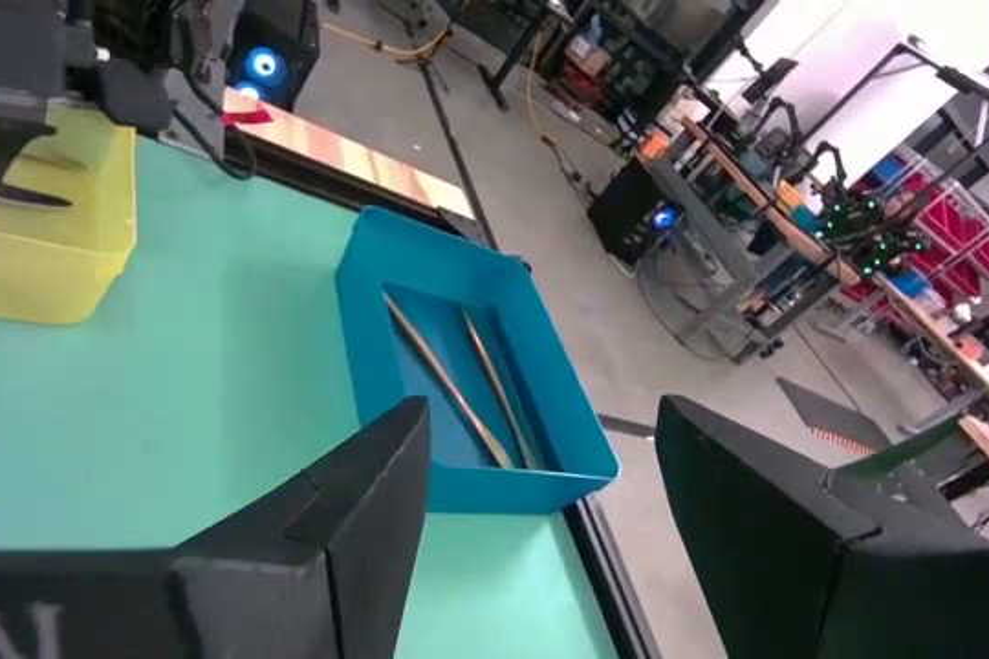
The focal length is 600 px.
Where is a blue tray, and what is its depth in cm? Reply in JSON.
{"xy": [442, 275], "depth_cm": 57.5}
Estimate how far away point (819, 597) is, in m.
0.064
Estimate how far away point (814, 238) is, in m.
2.938
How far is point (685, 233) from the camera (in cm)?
368.7
